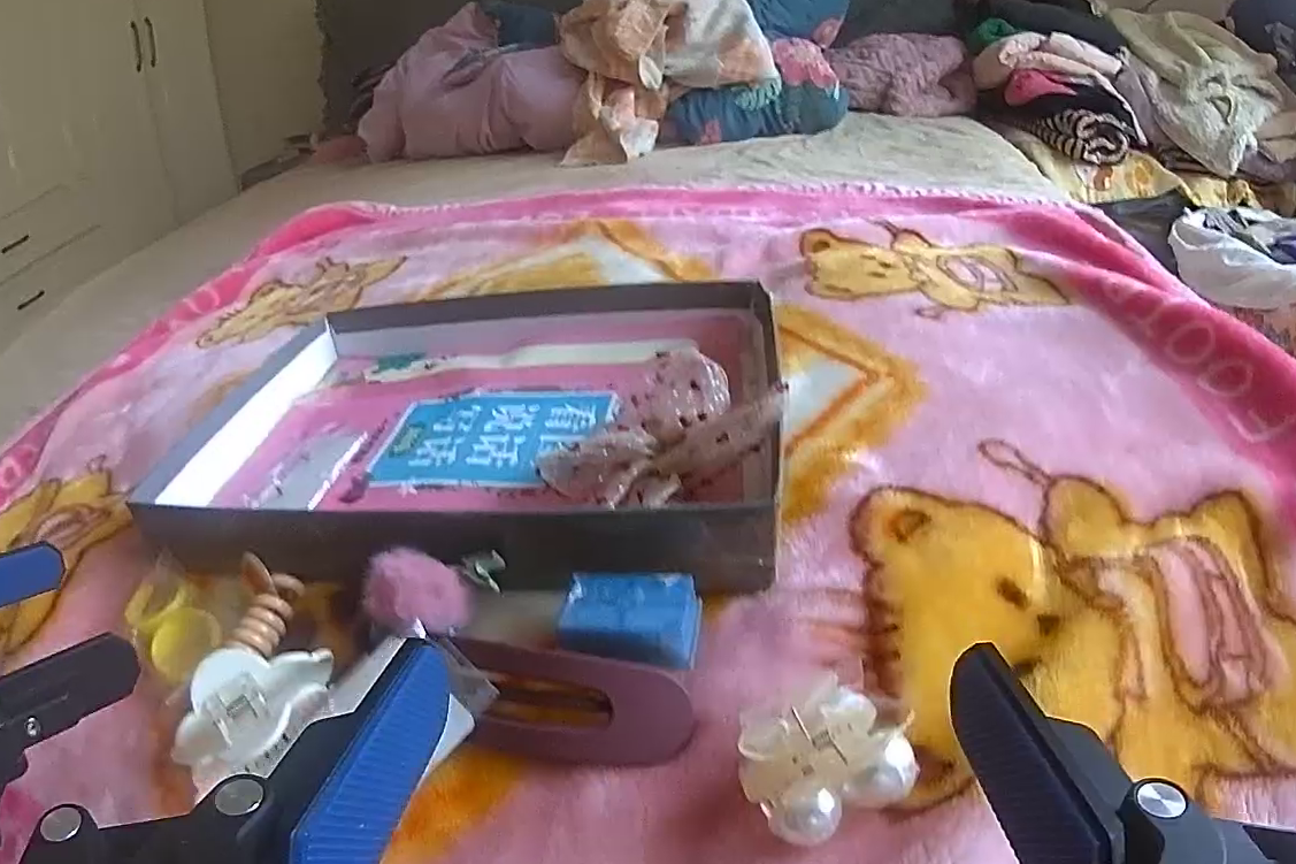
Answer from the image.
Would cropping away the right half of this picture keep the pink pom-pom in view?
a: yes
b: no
a
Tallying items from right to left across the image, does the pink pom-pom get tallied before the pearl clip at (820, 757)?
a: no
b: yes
a
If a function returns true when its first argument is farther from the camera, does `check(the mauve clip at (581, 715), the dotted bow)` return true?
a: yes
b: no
b
